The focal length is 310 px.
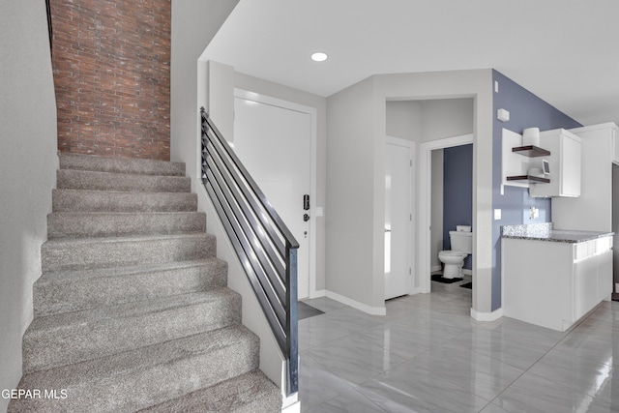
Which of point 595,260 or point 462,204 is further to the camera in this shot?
point 462,204

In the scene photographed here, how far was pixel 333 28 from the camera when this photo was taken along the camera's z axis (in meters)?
2.58

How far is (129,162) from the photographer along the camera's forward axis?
2.96 metres

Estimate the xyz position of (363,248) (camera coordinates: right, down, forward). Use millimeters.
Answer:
(622, 482, 3617)

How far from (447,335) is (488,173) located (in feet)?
5.67

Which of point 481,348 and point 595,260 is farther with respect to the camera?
point 595,260

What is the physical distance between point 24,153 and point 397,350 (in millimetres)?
2769

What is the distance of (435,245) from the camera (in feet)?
19.4

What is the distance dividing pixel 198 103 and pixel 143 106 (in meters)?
1.98

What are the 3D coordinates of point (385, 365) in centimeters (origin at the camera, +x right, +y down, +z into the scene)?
(57, 120, 236)

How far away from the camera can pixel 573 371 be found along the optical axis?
2.29 metres

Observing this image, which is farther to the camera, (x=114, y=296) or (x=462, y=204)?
(x=462, y=204)

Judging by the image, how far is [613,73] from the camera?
3389mm

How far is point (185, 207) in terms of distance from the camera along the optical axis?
2773 millimetres

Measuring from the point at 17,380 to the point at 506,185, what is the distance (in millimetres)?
4257

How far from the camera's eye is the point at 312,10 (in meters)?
2.33

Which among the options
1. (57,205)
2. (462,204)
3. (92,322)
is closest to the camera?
(92,322)

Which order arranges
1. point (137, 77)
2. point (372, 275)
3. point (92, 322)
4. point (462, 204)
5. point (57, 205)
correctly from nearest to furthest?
point (92, 322), point (57, 205), point (372, 275), point (137, 77), point (462, 204)

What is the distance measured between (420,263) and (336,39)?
311cm

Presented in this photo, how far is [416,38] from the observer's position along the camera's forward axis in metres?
2.69

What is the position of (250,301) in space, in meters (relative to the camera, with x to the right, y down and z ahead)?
(-0.36, 0.58, 1.91)

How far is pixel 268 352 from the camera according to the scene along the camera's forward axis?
1.70m

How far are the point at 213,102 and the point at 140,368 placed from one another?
227 centimetres
